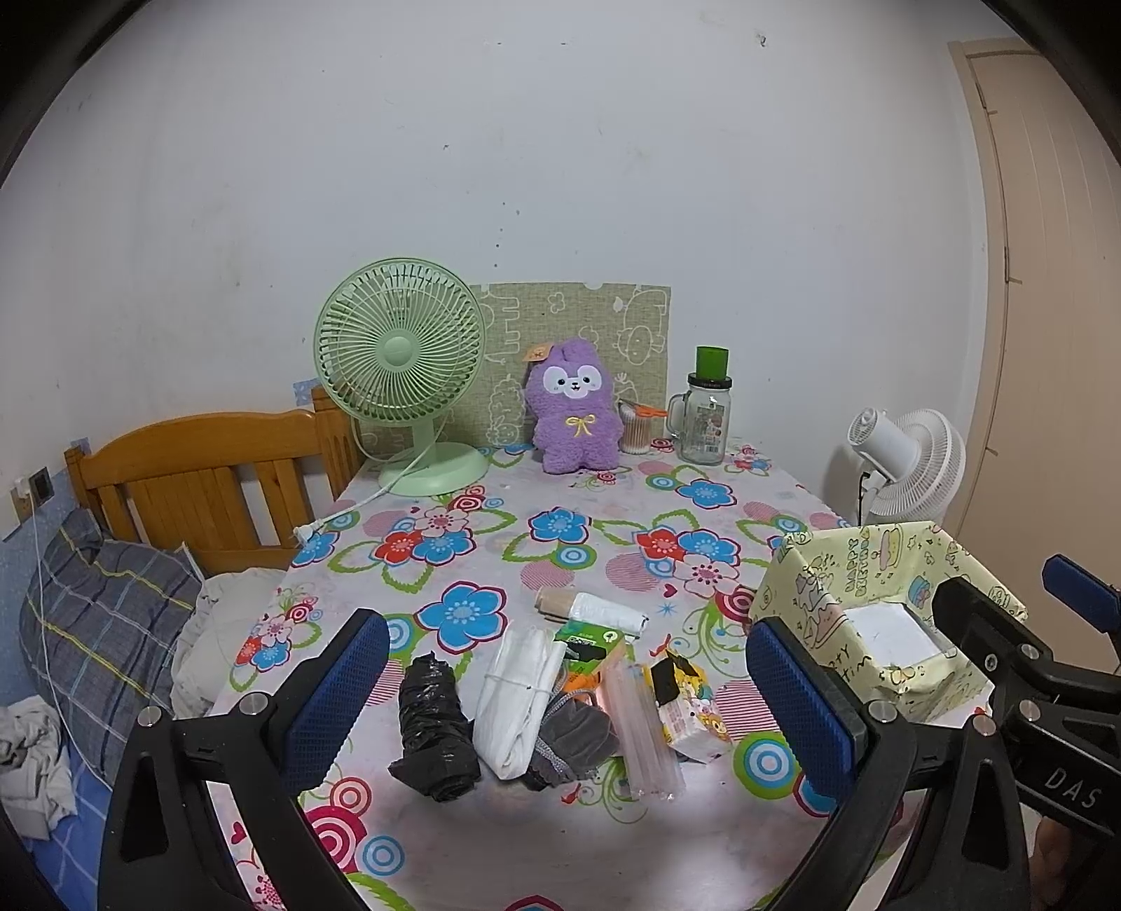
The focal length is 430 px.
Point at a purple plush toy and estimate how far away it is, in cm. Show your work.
Location: (569, 396)
Edges: (534, 413), (613, 399)
Size in pixels = sqrt((613 - 534)**2 + (413 - 399)**2) = 80 px
True size ~ 12.4 cm
Depth = focal length * true size / size in pixels = 430 * 12.4 / 80 = 66.7 cm
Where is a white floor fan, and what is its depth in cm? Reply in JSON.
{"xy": [912, 453], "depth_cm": 67.6}
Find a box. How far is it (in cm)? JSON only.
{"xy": [893, 555], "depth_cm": 31.0}
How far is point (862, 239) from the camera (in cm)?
65.1
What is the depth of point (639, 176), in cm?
58.9
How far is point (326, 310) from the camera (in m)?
0.424
